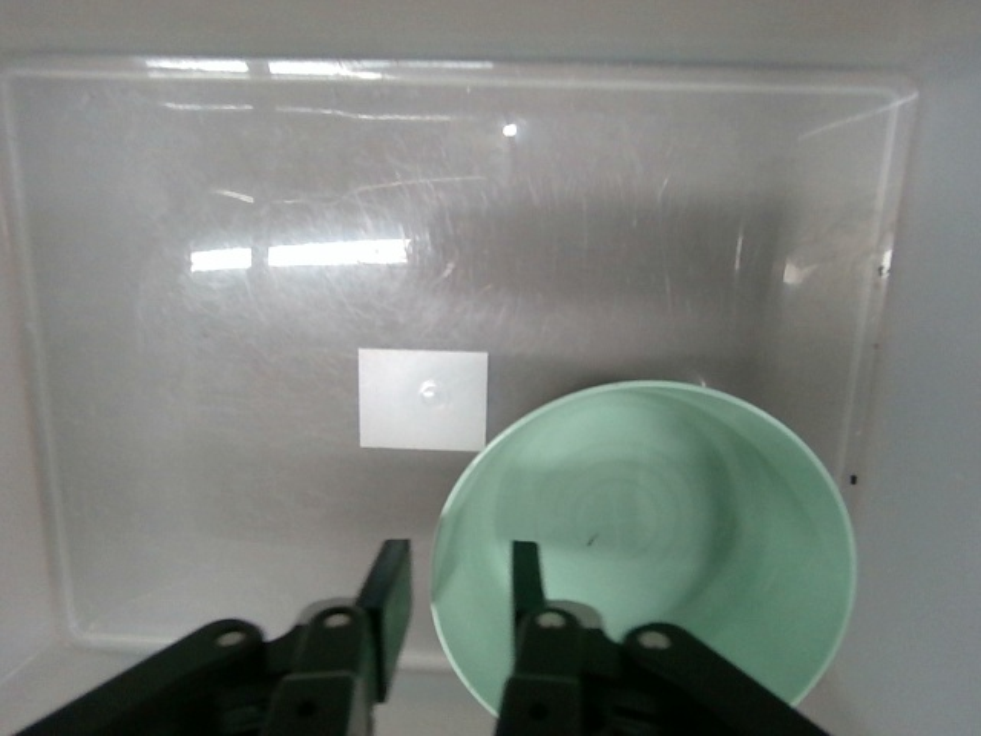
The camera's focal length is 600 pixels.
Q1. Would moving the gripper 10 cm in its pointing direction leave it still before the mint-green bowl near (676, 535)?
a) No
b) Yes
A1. a

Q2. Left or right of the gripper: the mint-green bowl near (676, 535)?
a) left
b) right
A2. b

